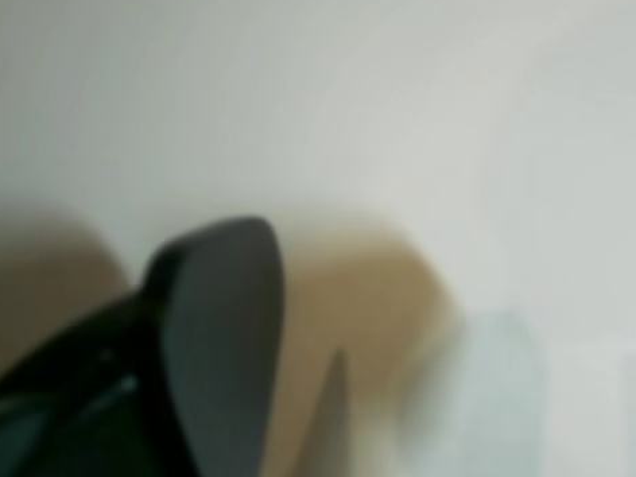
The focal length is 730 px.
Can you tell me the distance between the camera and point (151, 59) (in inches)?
7.30

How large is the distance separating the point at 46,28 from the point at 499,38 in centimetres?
10.5

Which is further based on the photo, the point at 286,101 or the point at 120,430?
the point at 286,101

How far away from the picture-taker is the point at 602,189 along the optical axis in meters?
0.156

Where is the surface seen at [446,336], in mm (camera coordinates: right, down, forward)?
(28, 21, 158)

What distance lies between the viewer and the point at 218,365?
0.315 feet

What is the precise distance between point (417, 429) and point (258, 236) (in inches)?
2.63

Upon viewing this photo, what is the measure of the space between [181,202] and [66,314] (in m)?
0.035

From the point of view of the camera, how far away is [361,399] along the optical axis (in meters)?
0.160

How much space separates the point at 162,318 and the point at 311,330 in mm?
83

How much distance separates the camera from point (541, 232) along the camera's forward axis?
0.518ft

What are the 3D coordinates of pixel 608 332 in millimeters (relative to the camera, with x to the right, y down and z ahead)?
(63, 20, 149)

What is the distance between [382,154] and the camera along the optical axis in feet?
0.556

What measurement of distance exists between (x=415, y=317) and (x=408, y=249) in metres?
0.015

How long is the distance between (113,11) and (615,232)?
0.417 feet

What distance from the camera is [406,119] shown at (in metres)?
0.170

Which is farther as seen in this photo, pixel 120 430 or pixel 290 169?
pixel 290 169

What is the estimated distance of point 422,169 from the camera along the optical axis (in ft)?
0.548

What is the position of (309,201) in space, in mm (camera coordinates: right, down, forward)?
(-1, -8, 171)

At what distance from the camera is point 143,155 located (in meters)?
0.181
